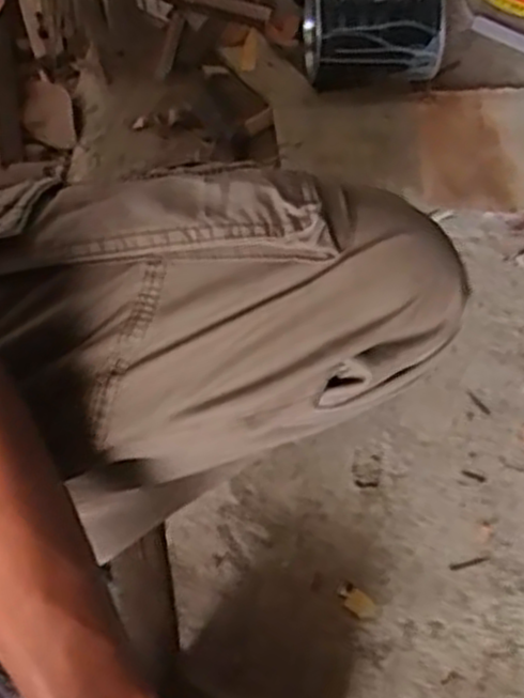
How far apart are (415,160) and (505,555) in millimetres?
370

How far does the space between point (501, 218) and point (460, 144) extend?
0.285 ft

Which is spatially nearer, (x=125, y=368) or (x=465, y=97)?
(x=125, y=368)

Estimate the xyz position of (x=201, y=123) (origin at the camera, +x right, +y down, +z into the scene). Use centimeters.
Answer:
(-6.0, -22.3, 78.0)

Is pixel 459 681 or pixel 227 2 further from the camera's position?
pixel 227 2

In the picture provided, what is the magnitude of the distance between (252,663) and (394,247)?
0.349 m

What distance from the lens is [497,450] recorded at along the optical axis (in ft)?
2.264

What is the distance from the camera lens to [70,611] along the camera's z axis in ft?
1.263

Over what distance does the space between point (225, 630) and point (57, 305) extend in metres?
0.333

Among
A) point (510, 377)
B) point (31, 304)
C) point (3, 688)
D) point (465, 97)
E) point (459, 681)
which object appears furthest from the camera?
point (465, 97)

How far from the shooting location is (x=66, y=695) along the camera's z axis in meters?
0.396

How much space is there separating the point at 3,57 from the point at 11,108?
6.4cm

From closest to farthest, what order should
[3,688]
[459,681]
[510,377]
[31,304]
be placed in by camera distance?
1. [31,304]
2. [3,688]
3. [459,681]
4. [510,377]

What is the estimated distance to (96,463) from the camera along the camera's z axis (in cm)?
44.3

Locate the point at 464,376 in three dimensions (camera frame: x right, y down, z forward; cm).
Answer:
(17.5, 2.2, 70.8)

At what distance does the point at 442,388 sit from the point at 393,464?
0.256 ft

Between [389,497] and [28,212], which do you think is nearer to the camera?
[28,212]

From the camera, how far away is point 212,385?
1.316ft

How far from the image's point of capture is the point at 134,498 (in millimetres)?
512

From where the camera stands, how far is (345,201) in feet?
1.364

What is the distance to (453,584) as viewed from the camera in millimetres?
653

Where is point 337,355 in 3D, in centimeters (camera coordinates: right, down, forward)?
(3.7, 0.2, 40.4)

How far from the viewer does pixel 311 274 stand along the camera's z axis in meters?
0.400
